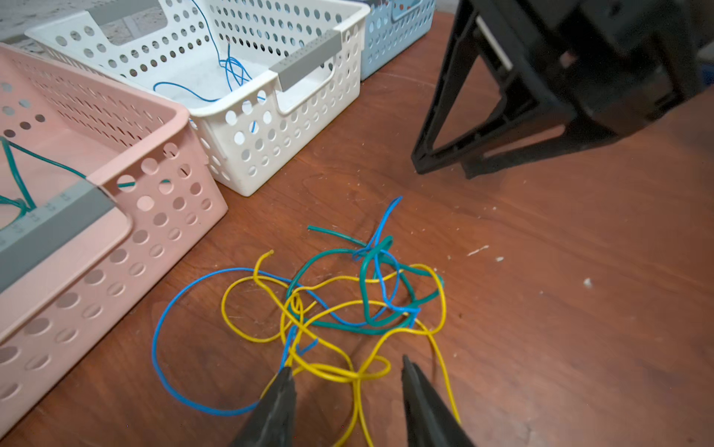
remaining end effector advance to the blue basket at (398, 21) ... 33.0 cm
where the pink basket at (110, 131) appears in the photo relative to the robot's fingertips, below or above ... above
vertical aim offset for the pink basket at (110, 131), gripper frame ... up: 5.9 cm
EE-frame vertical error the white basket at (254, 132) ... up: 6.3 cm
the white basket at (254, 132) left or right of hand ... left
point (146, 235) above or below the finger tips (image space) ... above
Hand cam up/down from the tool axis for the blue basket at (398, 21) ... up
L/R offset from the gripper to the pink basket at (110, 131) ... left: 22.7 cm
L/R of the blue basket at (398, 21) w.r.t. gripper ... right
